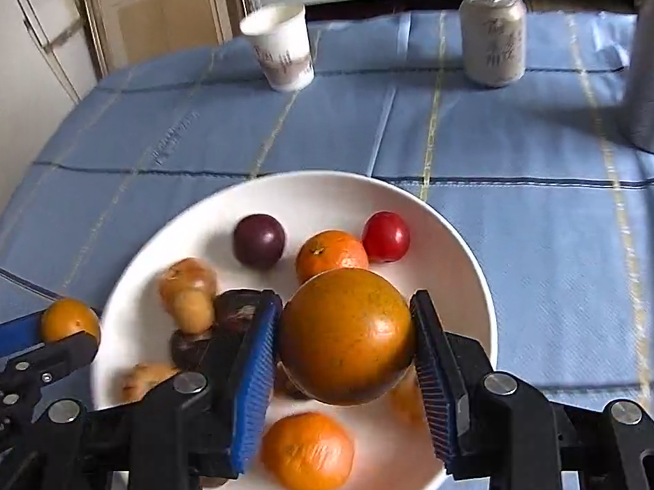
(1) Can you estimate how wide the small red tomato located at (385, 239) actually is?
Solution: about 30 mm
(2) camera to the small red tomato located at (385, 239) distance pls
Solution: about 268 mm
